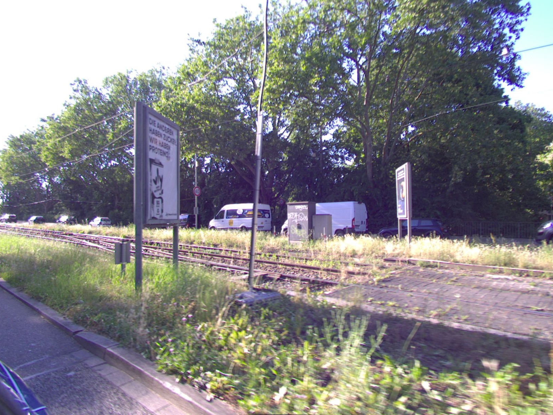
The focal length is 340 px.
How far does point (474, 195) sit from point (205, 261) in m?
23.2

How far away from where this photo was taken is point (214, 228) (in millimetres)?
15980

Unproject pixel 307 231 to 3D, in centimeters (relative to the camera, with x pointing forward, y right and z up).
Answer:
(1540, 140, -105)

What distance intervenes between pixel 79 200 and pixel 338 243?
57.5 meters

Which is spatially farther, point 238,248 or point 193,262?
point 238,248

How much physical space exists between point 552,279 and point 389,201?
18001mm

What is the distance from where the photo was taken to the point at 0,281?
25.6ft

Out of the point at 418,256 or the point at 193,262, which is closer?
the point at 418,256

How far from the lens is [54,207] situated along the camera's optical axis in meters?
73.6

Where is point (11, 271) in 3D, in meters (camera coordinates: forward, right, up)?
(8.20, -6.17, -1.45)

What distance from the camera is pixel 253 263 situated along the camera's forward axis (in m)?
11.9

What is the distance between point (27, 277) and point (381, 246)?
10.5m

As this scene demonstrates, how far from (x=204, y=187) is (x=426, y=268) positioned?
36.4 meters

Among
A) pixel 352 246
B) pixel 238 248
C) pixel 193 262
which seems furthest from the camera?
pixel 238 248

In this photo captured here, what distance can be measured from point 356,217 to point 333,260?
31.6 ft

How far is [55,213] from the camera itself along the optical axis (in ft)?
235

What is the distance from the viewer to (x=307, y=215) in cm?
1543

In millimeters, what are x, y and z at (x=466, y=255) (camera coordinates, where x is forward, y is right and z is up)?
(10109, 5643, -1375)

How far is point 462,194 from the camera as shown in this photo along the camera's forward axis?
2351 cm

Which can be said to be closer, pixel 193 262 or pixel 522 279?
pixel 522 279

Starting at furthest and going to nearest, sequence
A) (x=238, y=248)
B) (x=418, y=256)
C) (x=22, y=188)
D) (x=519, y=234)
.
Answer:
(x=22, y=188) > (x=519, y=234) > (x=238, y=248) > (x=418, y=256)

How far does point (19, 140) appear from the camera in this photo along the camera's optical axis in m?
64.8

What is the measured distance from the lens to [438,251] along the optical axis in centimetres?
1077
